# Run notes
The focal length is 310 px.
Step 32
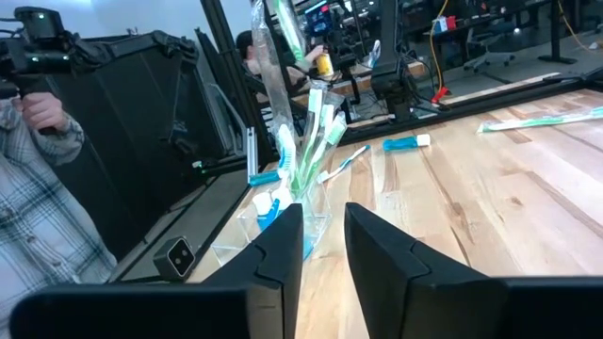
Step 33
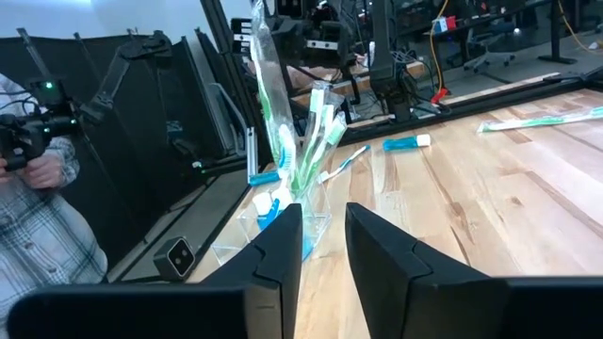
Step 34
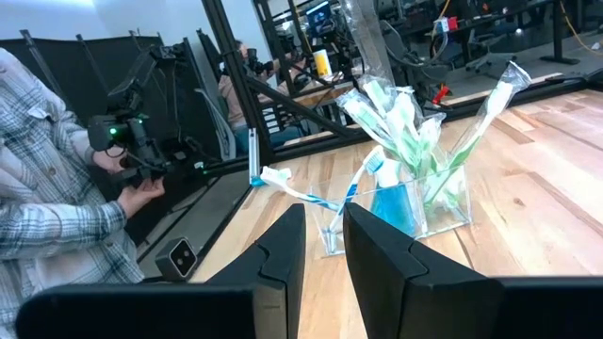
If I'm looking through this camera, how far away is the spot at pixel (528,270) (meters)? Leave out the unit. 0.28
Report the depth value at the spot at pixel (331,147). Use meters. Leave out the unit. 0.79
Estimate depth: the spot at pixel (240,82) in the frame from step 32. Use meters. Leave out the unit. 0.76
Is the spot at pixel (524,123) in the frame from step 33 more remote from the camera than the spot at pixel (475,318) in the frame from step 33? Yes.
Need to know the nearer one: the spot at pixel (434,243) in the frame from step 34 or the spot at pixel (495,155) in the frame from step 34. spot at pixel (434,243) in the frame from step 34
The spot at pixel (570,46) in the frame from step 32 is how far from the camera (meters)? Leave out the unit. 4.00
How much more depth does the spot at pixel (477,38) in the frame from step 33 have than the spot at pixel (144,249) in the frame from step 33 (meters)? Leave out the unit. 1.69
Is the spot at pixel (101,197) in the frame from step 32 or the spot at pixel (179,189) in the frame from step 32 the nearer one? spot at pixel (101,197) in the frame from step 32
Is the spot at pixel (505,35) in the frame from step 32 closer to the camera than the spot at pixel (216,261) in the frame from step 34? No.
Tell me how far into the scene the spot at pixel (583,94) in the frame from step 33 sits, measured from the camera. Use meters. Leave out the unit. 0.61
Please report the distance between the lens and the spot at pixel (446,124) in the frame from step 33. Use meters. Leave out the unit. 0.69
